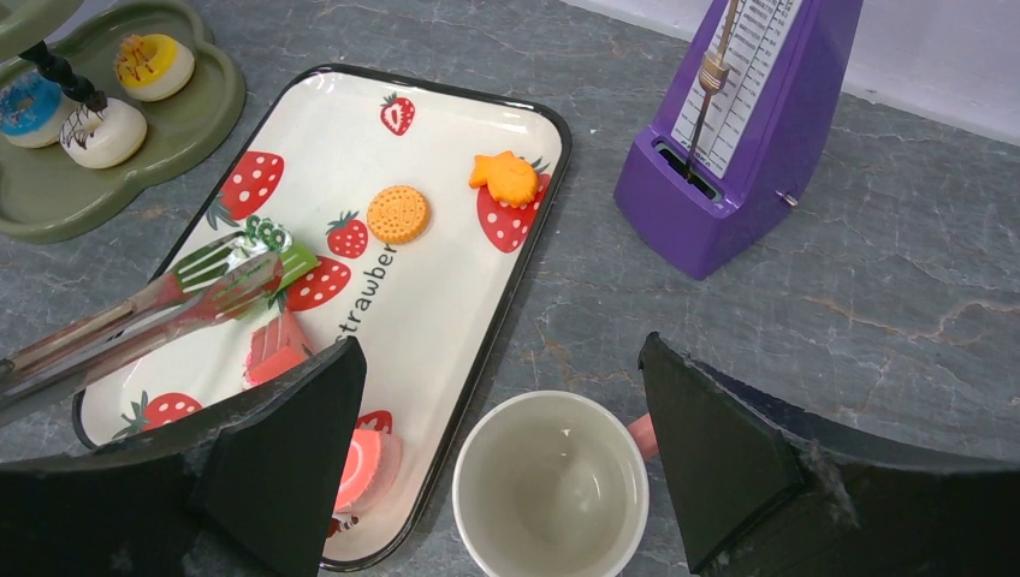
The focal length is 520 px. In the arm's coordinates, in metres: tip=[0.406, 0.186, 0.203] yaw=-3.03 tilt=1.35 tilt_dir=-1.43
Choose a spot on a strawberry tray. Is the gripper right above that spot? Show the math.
Strawberry tray: pixel (366, 131)
Going straight down, the gripper lands at: (526, 421)
Error right in the image ≈ -0.139 m
Error up in the image ≈ 0.264 m
Image right, in the arm's axes = (cos(yaw), sin(yaw)) = (cos(-3.03), sin(-3.03)) = (-0.994, -0.111)
Image up, in the arm's axes = (-sin(yaw), cos(yaw)) = (0.111, -0.994)
Move = error right · image right + error up · image up = -0.139 · (-0.994, -0.111) + 0.264 · (0.111, -0.994) = (0.167, -0.247) m
New position = tip + move = (0.406, 0.186) + (0.167, -0.247) = (0.573, -0.061) m
Length of the move = √(0.167² + (-0.247)²) = 0.298 m
Lined up (within 0.02 m)? 0.298 ≥ 0.02, so no
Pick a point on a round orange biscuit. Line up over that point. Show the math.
Round orange biscuit: pixel (398, 209)
Going straight down, the gripper lands at: (526, 421)
Error right in the image ≈ -0.100 m
Error up in the image ≈ 0.176 m
Image right, in the arm's axes = (cos(yaw), sin(yaw)) = (cos(-3.03), sin(-3.03)) = (-0.994, -0.111)
Image up, in the arm's axes = (-sin(yaw), cos(yaw)) = (0.111, -0.994)
Move = error right · image right + error up · image up = -0.100 · (-0.994, -0.111) + 0.176 · (0.111, -0.994) = (0.119, -0.164) m
New position = tip + move = (0.406, 0.186) + (0.119, -0.164) = (0.525, 0.022) m
Length of the move = √(0.119² + (-0.164)²) = 0.203 m
Lined up to begin with (within 0.02 m)? 0.203 ≥ 0.02, so no
